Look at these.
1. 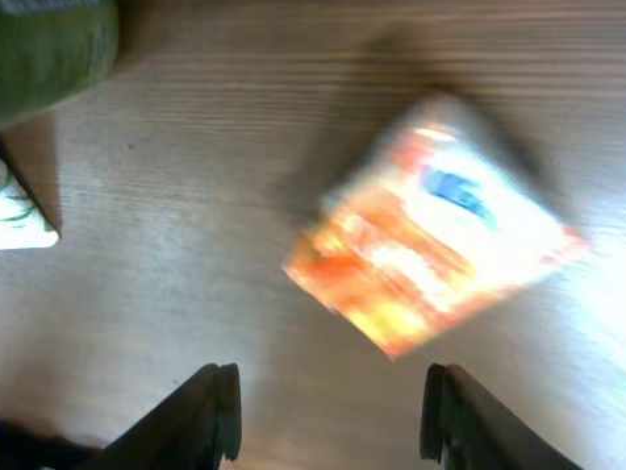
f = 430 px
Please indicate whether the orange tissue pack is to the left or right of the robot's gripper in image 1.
Right.

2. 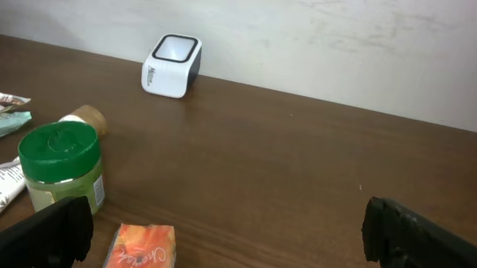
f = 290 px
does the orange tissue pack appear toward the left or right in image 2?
Left.

